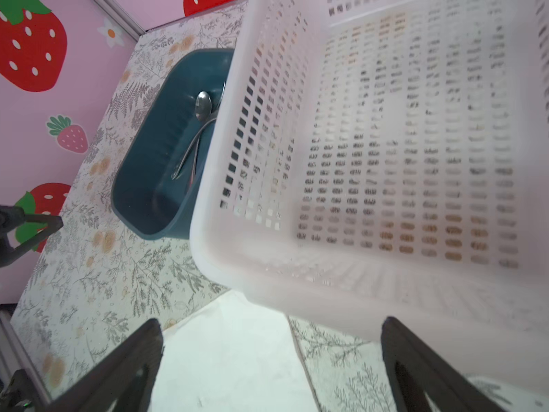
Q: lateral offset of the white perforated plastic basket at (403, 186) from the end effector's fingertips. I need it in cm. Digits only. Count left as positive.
-12.4

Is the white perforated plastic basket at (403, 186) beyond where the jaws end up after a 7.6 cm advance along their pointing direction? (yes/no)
yes

